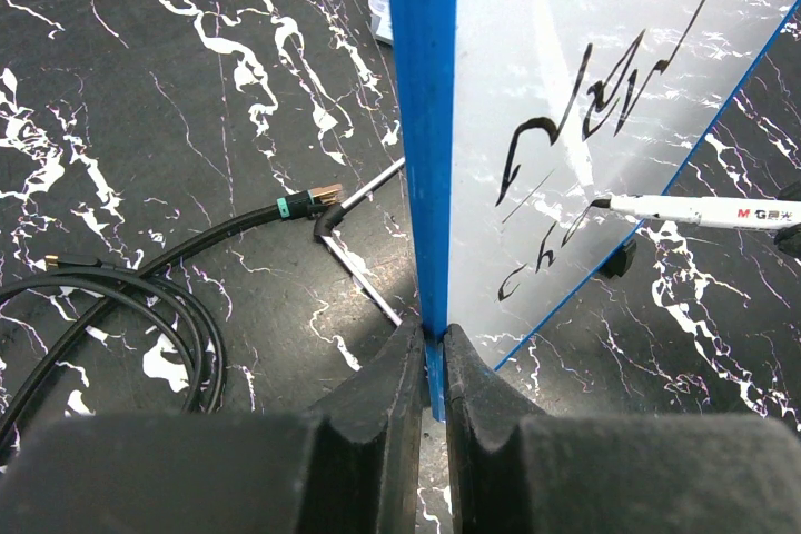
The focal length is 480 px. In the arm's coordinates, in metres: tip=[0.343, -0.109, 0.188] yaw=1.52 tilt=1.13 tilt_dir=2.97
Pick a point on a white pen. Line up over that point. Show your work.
White pen: pixel (741, 214)
Where the gripper would land: (431, 328)
Offset right in the picture ≈ 0.095 m
Offset up in the picture ≈ 0.036 m
Picture right, in the arm's axes = (cos(yaw), sin(yaw)) = (cos(1.52), sin(1.52)) = (0.051, 0.999)
Picture up, in the arm's axes = (-sin(yaw), cos(yaw)) = (-0.999, 0.051)
Move = offset right × picture right + offset up × picture up = 0.095 × (0.051, 0.999) + 0.036 × (-0.999, 0.051) = (-0.031, 0.097) m
New position = tip + move = (0.343, -0.109) + (-0.031, 0.097) = (0.312, -0.012) m
Distance to move = √((-0.031)² + 0.097²) = 0.102 m
Lined up to begin with (within 0.02 m)? 0.102 ≥ 0.02, so no
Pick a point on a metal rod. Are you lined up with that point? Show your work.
Metal rod: pixel (328, 239)
Where the gripper would land: (431, 328)
Offset right in the picture ≈ -0.033 m
Offset up in the picture ≈ 0.075 m
Picture right, in the arm's axes = (cos(yaw), sin(yaw)) = (cos(1.52), sin(1.52)) = (0.051, 0.999)
Picture up, in the arm's axes = (-sin(yaw), cos(yaw)) = (-0.999, 0.051)
Move = offset right × picture right + offset up × picture up = -0.033 × (0.051, 0.999) + 0.075 × (-0.999, 0.051) = (-0.077, -0.029) m
New position = tip + move = (0.343, -0.109) + (-0.077, -0.029) = (0.266, -0.138) m
Distance to move = √((-0.077)² + (-0.029)²) = 0.082 m
Lined up (within 0.02 m)? 0.082 ≥ 0.02, so no
